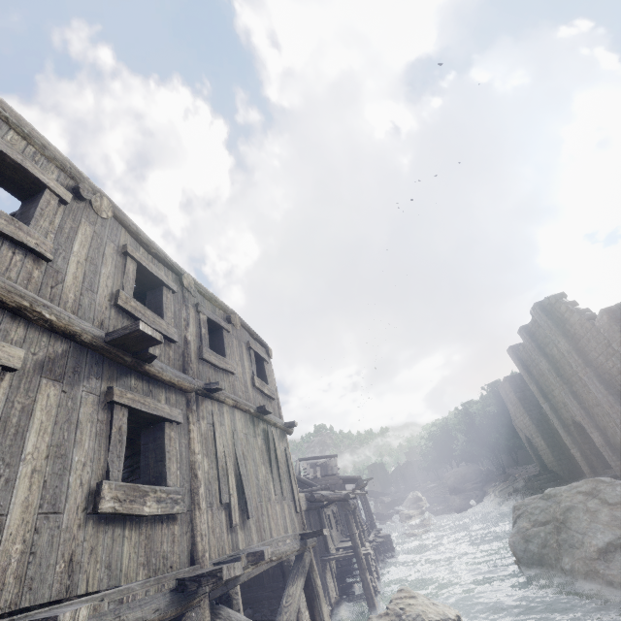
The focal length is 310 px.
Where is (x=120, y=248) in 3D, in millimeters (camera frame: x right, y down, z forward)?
(-3305, -1074, 5410)

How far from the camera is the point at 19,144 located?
4211 millimetres

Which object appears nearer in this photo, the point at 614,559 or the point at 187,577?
the point at 187,577

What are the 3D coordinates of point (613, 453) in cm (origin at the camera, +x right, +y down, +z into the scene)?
(2121, 1001, 2172)

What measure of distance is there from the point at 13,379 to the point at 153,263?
3703mm

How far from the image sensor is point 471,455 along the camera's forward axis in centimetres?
5850

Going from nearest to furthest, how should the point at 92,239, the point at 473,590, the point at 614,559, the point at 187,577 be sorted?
the point at 187,577 → the point at 92,239 → the point at 614,559 → the point at 473,590

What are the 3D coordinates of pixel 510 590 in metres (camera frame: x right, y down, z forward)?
(9.30, 12.99, 14.41)

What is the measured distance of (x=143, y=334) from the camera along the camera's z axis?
4.07 meters

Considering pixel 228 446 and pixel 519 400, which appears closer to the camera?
pixel 228 446

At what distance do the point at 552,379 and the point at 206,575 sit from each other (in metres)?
31.0

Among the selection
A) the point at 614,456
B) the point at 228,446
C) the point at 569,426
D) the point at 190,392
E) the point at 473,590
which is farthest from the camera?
the point at 569,426

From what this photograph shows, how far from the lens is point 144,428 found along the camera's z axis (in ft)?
15.4

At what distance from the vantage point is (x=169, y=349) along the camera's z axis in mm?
5562

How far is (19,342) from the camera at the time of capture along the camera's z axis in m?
3.16

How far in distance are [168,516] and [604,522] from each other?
643 inches

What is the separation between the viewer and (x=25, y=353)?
3.17 m

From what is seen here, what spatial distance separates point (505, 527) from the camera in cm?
2602

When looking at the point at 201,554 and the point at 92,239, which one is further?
the point at 92,239

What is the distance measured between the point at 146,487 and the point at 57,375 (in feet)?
5.50

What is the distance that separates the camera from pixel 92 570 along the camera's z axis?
2957mm

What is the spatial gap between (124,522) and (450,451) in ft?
253

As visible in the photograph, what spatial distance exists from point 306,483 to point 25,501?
2599 cm
